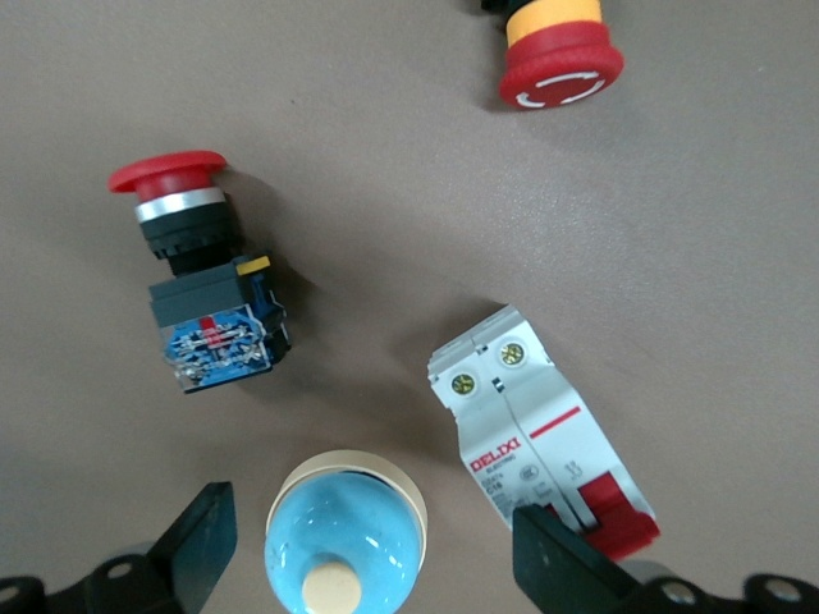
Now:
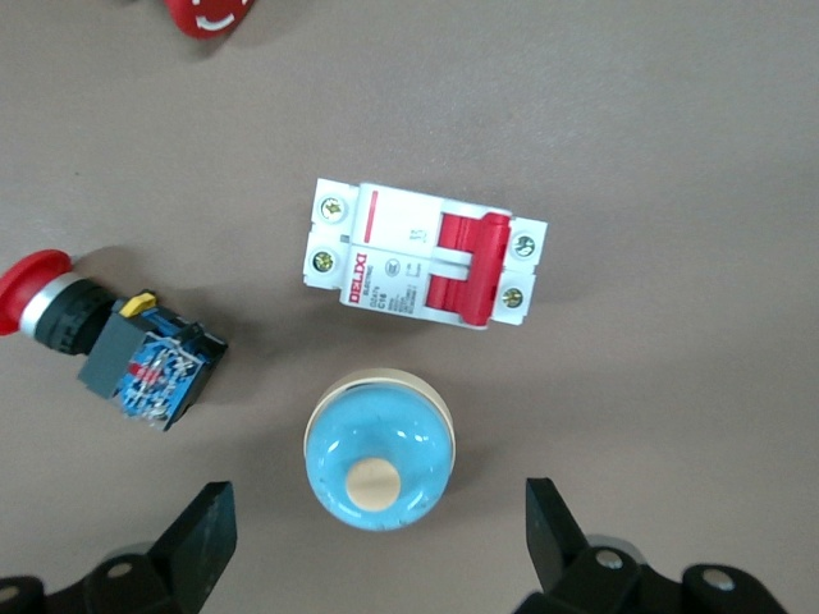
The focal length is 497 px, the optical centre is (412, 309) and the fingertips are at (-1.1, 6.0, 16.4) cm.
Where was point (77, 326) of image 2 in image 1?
[190, 247]
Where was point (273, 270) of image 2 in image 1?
[391, 318]
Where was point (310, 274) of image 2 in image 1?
[442, 382]
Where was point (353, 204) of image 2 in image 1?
[533, 367]
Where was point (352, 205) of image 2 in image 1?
[530, 367]
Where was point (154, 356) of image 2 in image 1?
[233, 326]
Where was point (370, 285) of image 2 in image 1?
[497, 469]
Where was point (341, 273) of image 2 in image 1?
[467, 403]
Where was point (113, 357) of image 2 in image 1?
[197, 299]
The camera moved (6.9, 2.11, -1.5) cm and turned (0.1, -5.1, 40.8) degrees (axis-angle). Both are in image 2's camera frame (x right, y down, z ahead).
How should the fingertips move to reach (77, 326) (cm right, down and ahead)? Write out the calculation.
In image 1: (190, 247)
Lens distortion: small
Without the rotation = (190, 247) rotated by (-0.1, 5.1, -40.8) degrees = (251, 390)
Parallax in x = 251 - 77 = 174 px
Pixels from centre = 251 - 412 = -161 px
Depth = (focal length * move right - pixels from centre * move ahead) / parallax = (497 * 6.9 - (-161) * (-1.5)) / 174 = (3429.3 - 241.5) / 174 = 3187.8 / 174 = 18.3 cm
Right of the camera ~ -12.5 cm
Down from the camera ~ 0.7 cm
From the fingertips = (right, down, depth) - fingertips = (-12.5, 0.7, 18.3) - (-1.1, 6.0, 16.4) = (-11.4, -5.3, 1.9) cm
Would closing now pinch that exact spot? no
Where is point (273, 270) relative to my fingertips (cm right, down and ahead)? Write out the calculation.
In image 1: (391, 318)
Lens distortion: small
Without the rotation = (391, 318) rotated by (-0.1, 5.1, -40.8) degrees = (443, 315)
Parallax in x = 443 - 273 = 170 px
Pixels from centre = 443 - 412 = 31 px
Depth = (focal length * move right - pixels from centre * move ahead) / parallax = (497 * 6.9 - 31 * (-1.5)) / 170 = (3429.3 - (-46.5)) / 170 = 3475.8 / 170 = 20.4 cm
Right of the camera = (x - centre x) * depth / focal length = (273 - 412) * 20.4 / 497 = -5.7 cm
Down from the camera = (y - centre y) * depth / focal length = (270 - 309) * 20.4 / 497 = -1.6 cm
From the fingertips = (right, down, depth) - fingertips = (-5.7, -1.6, 20.4) - (-1.1, 6.0, 16.4) = (-4.6, -7.6, 4.0) cm
Would closing now pinch that exact spot? no
